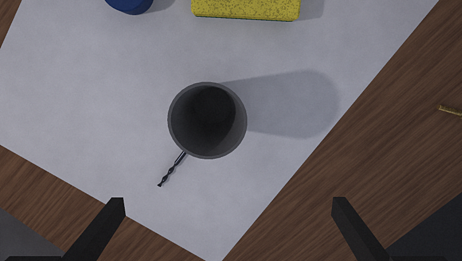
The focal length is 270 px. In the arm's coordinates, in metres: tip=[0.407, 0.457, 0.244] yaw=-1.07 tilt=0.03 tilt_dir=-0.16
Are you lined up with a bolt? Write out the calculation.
Bolt: at (450, 110)
Spot straight below the gripper: (228, 113)
Gap right in the picture ≈ 0.259 m
Gap up in the picture ≈ 0.001 m
Picture right, in the arm's axes = (cos(yaw), sin(yaw)) = (cos(-1.07), sin(-1.07)) = (0.480, -0.877)
Picture up, in the arm's axes = (-sin(yaw), cos(yaw)) = (0.877, 0.480)
Move = gap right · picture right + gap up · picture up = 0.259 · (0.480, -0.877) + 0.001 · (0.877, 0.480) = (0.125, -0.227) m
Goal = tip + move = (0.407, 0.457) + (0.125, -0.227) = (0.532, 0.230) m
Distance to move = √(0.125² + (-0.227)²) = 0.259 m
Lined up (within 0.02 m)? 0.259 ≥ 0.02, so no
